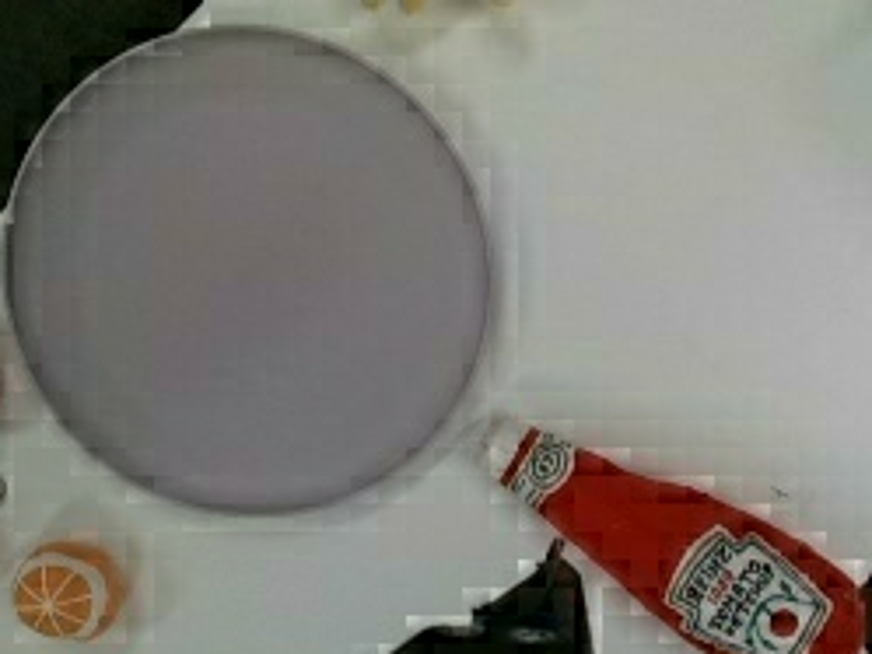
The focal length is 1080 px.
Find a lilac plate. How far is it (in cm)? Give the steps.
Location: (250, 264)
Edge pixels: (71, 96), (423, 447)
Size in pixels = √((423 - 71)² + (447 - 96)²) = 497 px
Actual size ≈ 24.5 cm
Distance from the camera = focal length × actual size / size in pixels = 1080 × 24.5 / 497 = 53.2 cm
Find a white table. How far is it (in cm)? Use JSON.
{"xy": [814, 264], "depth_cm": 56.8}
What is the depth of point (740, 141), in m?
0.569
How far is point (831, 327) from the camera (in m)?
0.566
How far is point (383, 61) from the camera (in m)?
0.556
